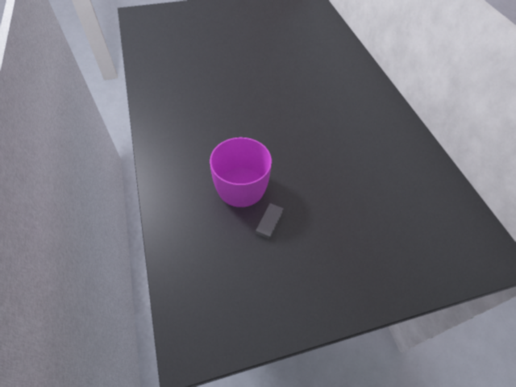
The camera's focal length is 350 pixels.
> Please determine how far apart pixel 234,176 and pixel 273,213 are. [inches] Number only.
5.9
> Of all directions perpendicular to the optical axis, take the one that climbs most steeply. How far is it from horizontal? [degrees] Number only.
34
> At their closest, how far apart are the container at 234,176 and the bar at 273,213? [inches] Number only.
1.1
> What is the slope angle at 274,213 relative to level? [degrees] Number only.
1
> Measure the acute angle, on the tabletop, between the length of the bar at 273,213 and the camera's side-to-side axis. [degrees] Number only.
66
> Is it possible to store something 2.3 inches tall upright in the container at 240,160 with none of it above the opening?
Yes.
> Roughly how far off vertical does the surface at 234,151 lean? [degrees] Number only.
3
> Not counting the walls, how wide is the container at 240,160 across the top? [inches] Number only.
5.2
